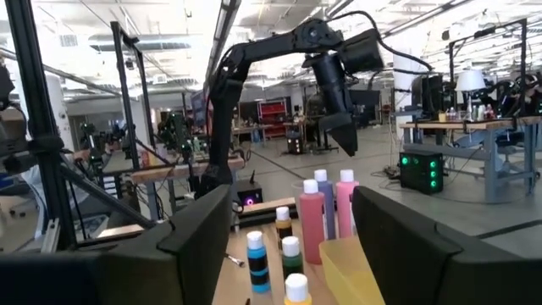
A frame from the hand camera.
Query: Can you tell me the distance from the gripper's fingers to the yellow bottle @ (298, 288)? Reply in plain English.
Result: Straight-line range from the fingertips to the yellow bottle @ (298, 288): 10.1 inches.
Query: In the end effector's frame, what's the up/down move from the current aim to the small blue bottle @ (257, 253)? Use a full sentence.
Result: The up/down offset of the small blue bottle @ (257, 253) from the tool axis, in the gripper's frame, is 10.5 inches down.
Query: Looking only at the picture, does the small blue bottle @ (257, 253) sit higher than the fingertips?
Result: No.
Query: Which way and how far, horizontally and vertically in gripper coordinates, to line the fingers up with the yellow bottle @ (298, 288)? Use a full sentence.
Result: To center the yellow bottle @ (298, 288) on the tool axis, the gripper moves 0.9 inches right and 8.2 inches down.
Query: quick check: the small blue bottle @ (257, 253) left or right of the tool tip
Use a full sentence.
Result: The side of the gripper that the small blue bottle @ (257, 253) is on is the left.
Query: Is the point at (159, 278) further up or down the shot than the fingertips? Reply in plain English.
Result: The point at (159, 278) is further down in the shot.
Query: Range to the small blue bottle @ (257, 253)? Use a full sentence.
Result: The camera sees the small blue bottle @ (257, 253) at a depth of 18.0 inches.
